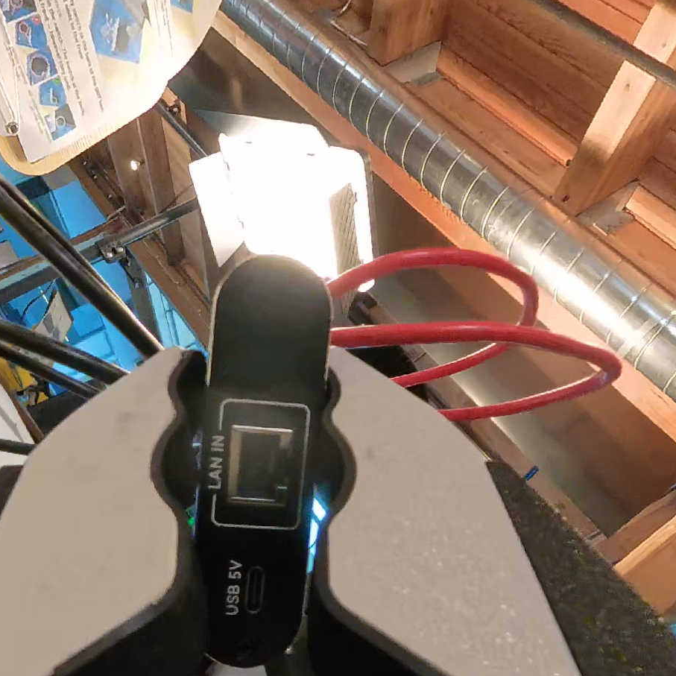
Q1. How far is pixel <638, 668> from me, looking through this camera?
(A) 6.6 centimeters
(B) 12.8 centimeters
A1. (A) 6.6 centimeters

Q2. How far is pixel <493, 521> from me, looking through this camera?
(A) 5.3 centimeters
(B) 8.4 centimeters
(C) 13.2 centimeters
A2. (B) 8.4 centimeters

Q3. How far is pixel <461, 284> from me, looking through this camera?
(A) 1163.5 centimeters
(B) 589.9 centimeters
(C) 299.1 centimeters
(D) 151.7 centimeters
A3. (C) 299.1 centimeters

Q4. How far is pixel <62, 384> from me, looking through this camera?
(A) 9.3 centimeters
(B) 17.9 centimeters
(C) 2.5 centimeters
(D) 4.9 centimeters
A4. (B) 17.9 centimeters

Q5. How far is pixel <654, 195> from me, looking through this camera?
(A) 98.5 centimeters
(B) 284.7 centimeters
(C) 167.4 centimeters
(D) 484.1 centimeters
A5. (B) 284.7 centimeters

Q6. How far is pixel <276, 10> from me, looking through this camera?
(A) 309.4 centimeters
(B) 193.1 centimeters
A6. (A) 309.4 centimeters

